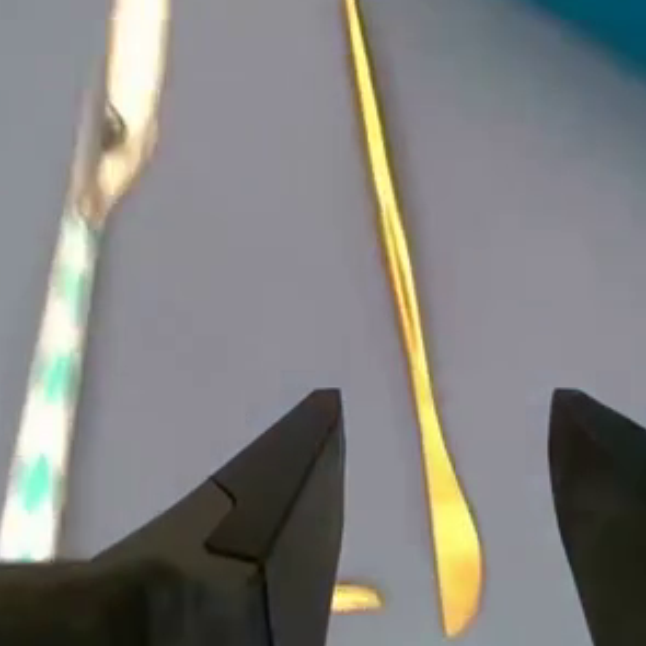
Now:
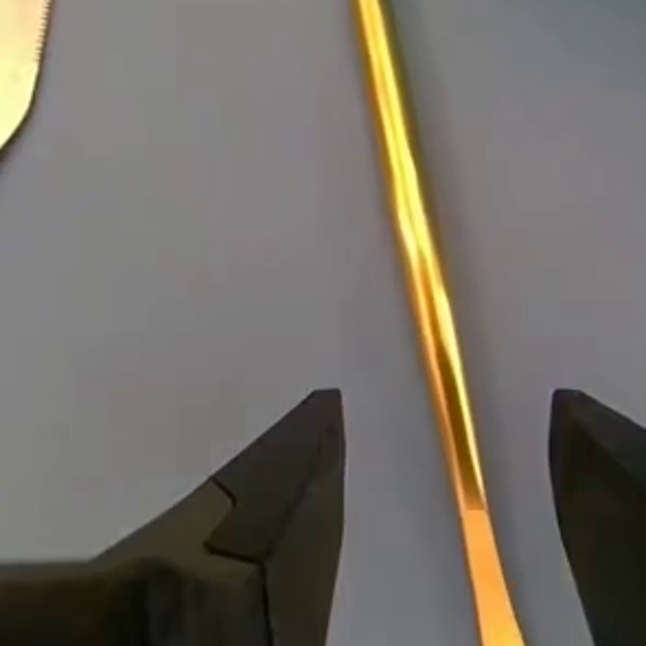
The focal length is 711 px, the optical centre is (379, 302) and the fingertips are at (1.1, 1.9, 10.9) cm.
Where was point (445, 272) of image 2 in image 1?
[412, 267]
